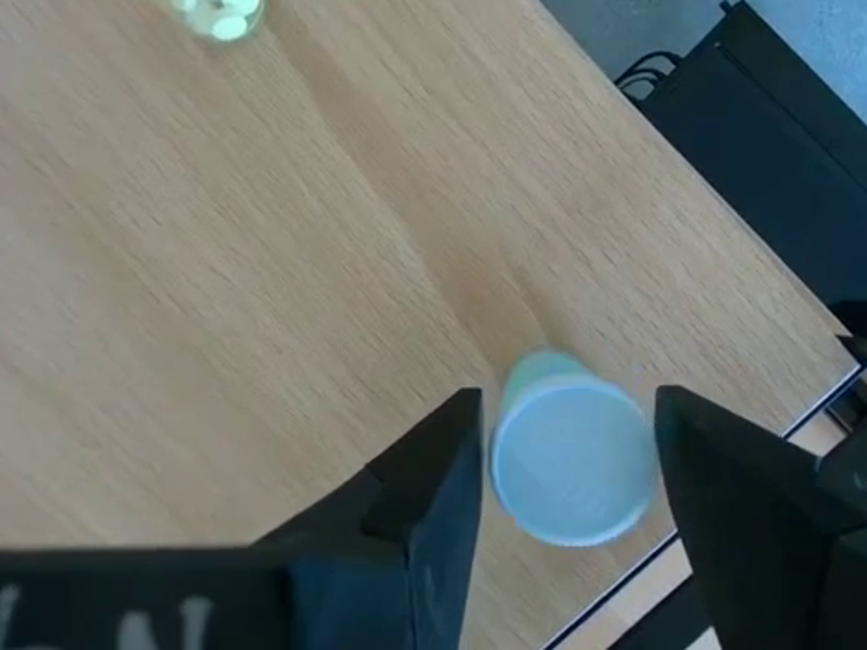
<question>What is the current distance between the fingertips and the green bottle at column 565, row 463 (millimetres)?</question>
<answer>I'd put it at 12 millimetres.</answer>
